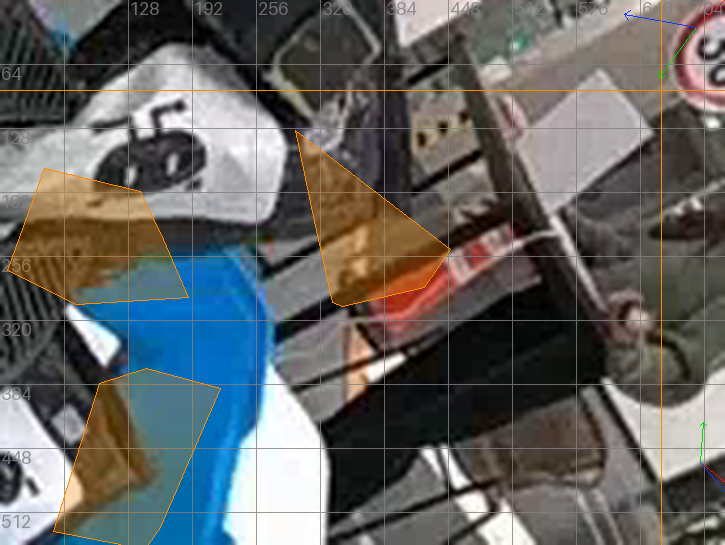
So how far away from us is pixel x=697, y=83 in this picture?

~3.56 metres

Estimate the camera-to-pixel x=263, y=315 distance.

~0.60 metres

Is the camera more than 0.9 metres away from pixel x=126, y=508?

No

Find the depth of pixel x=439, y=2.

~7.12 metres

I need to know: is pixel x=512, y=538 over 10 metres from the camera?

No

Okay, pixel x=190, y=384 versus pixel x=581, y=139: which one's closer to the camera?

Pixel x=190, y=384

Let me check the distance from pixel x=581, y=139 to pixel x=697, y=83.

~2.06 metres

